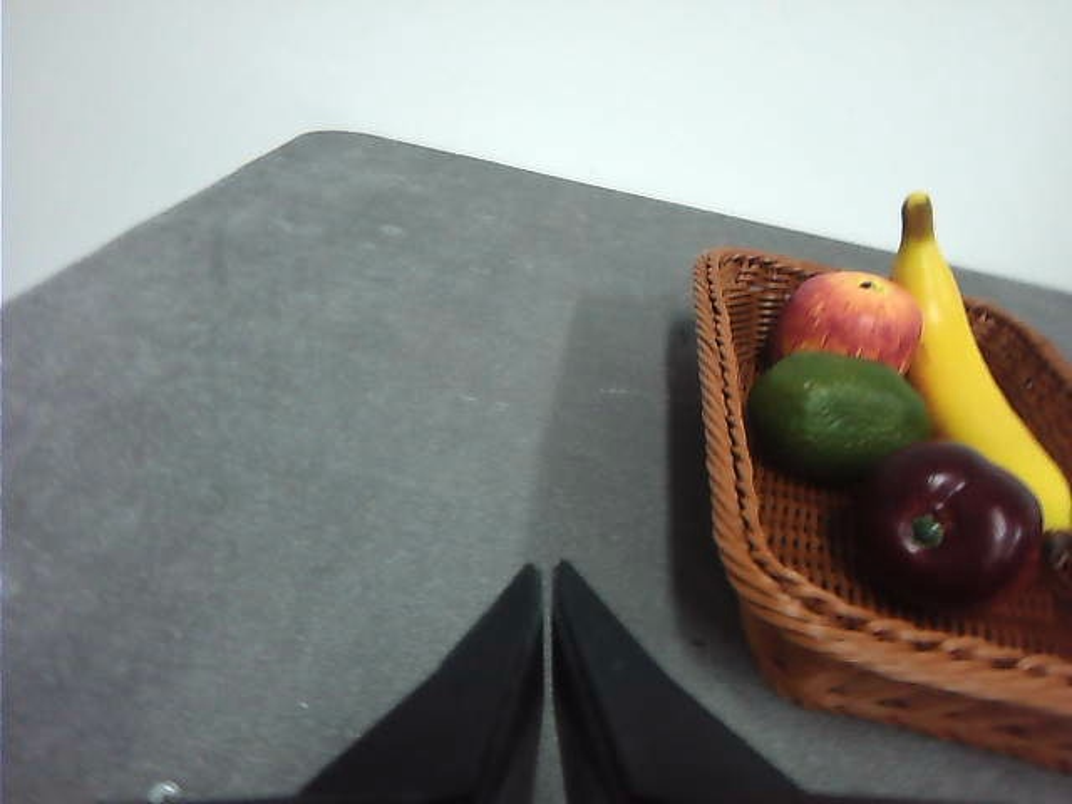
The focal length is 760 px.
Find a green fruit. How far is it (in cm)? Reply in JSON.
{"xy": [828, 414], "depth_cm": 31.8}
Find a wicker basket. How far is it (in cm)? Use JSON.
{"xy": [984, 679], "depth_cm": 20.1}
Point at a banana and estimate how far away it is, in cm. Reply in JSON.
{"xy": [974, 414], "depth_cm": 35.4}
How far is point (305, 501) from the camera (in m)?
0.290
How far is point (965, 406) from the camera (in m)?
0.360
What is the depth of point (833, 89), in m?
0.653
